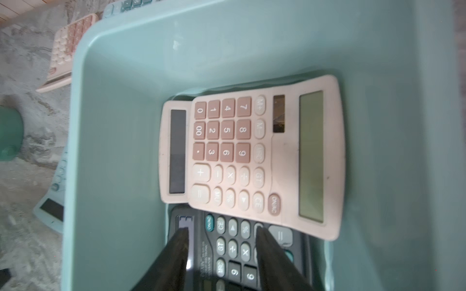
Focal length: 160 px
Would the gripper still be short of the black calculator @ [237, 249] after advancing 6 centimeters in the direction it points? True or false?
false

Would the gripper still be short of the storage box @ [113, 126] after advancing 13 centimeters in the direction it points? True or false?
false

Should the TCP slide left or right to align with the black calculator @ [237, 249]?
right

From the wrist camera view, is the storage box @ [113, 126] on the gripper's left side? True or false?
true

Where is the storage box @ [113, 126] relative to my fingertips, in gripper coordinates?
left 9.7 centimeters, up 3.7 centimeters, forward 6.9 centimeters

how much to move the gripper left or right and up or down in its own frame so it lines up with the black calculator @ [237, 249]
right 1.4 centimeters, down 8.7 centimeters

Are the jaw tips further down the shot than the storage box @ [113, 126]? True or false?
true

